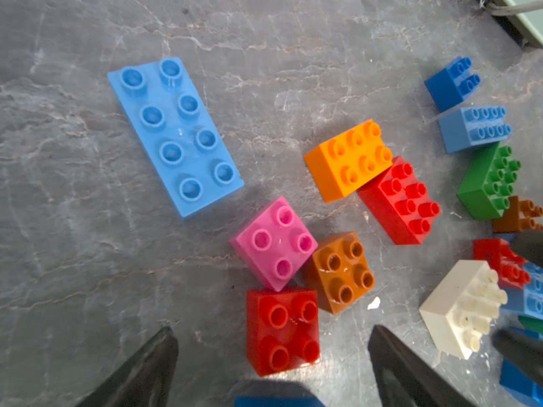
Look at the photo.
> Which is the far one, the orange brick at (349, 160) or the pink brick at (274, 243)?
The orange brick
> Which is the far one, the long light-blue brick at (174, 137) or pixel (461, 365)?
Pixel (461, 365)
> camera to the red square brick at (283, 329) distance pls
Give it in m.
0.10 m
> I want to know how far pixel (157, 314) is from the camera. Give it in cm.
10 cm
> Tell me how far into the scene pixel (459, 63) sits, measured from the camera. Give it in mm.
193 mm
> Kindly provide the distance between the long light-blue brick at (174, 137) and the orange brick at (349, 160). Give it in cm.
10 cm
